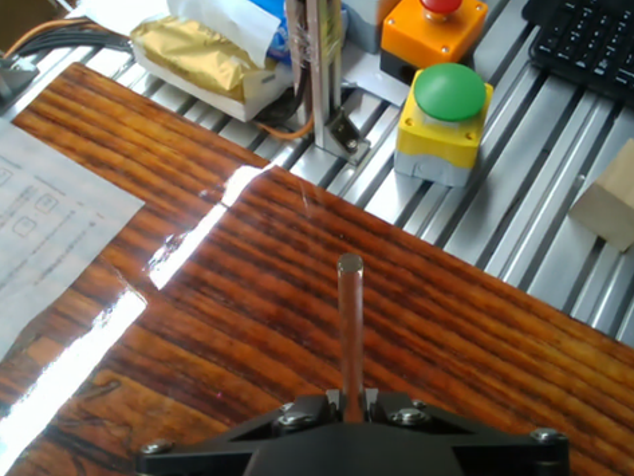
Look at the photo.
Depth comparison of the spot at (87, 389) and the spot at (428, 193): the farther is the spot at (428, 193).
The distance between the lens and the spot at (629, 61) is 23.3 inches.
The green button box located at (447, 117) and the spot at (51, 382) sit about 14.6 inches from each other.
